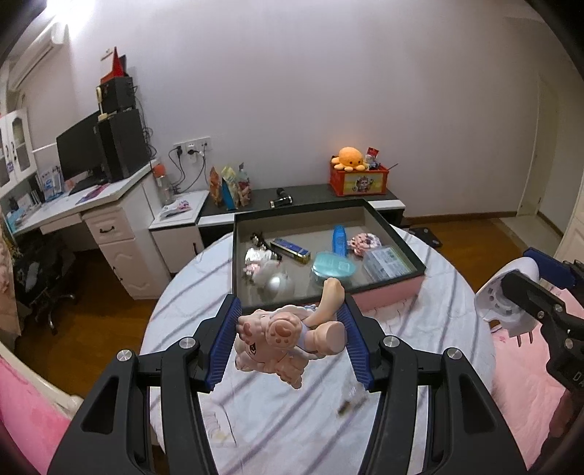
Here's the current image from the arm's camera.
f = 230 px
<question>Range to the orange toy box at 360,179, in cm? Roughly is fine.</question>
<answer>about 123 centimetres</answer>
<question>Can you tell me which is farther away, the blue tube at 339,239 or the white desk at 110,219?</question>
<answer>the white desk</answer>
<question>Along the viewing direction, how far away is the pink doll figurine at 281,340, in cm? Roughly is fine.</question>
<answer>about 9 centimetres</answer>
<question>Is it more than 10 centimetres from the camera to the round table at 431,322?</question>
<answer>yes</answer>
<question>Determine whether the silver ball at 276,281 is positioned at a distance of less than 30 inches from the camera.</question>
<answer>yes</answer>
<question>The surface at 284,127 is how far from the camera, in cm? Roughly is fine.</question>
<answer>about 122 centimetres</answer>
